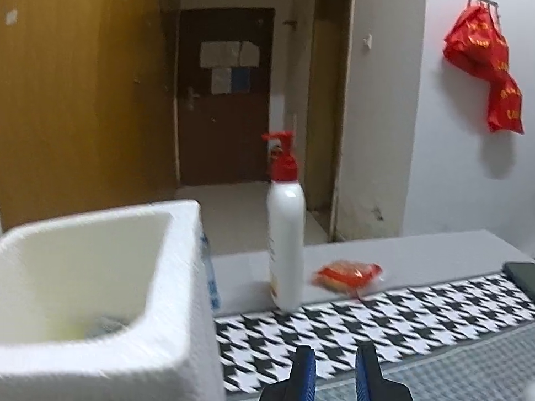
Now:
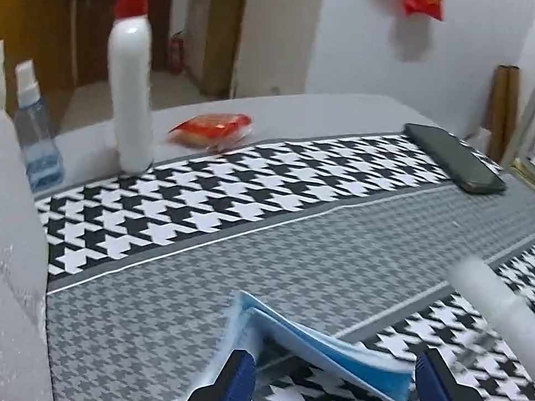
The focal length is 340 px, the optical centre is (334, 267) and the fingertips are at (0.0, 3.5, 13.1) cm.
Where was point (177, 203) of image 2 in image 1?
[330, 343]
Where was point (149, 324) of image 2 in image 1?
out of view
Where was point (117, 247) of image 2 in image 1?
[285, 375]
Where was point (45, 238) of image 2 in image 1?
[219, 359]
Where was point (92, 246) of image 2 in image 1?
[262, 371]
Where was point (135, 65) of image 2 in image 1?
[295, 225]
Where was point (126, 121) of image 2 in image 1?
[284, 270]
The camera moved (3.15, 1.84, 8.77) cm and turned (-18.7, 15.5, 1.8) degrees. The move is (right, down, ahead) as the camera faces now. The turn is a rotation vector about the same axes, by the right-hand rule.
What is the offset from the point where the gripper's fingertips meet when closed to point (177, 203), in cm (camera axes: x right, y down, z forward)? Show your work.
Same point in image 1: (330, 343)
Lens distortion: too large to triangulate
Estimated depth ≈ 25.6 cm
Right of the camera ≈ -12.9 cm
Down from the camera ≈ -5.3 cm
Offset = (right, down, depth) − fingertips = (-12.9, -5.3, 25.6) − (0.0, 3.5, 13.1) = (-12.9, -8.8, 12.5) cm
Between the fingers? no
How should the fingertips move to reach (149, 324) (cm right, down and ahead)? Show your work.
Same point in image 1: out of view, so can't triangulate
Estimated depth ≈ 17.7 cm
Right of the camera ≈ -10.9 cm
Down from the camera ≈ 3.4 cm
Offset = (right, down, depth) − fingertips = (-10.9, 3.4, 17.7) − (0.0, 3.5, 13.1) = (-10.9, -0.1, 4.6) cm
Between the fingers? no
